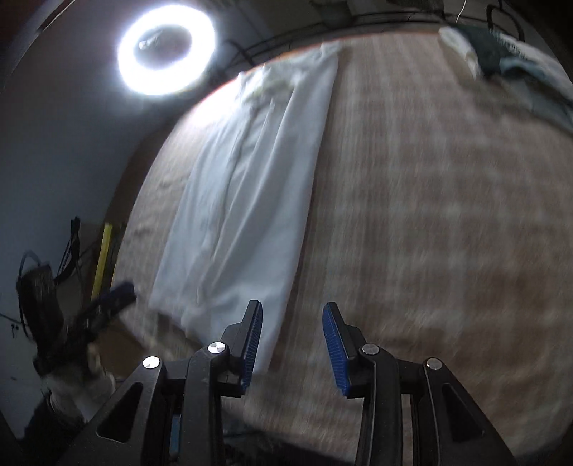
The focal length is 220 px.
> From where this photo was taken, how far away is the white garment at pixel x=244, y=201?
8.8 in
> From where this photo was taken, how far away is the point at x=355, y=111?
7.8 in
> From where this photo was taken, how far away is the point at x=256, y=437?
5.2 in
> From where this photo was taken, how far away is the point at x=427, y=296?
4.7 in
> From where this photo was taken, how far away is the point at x=465, y=257?
4.4 in
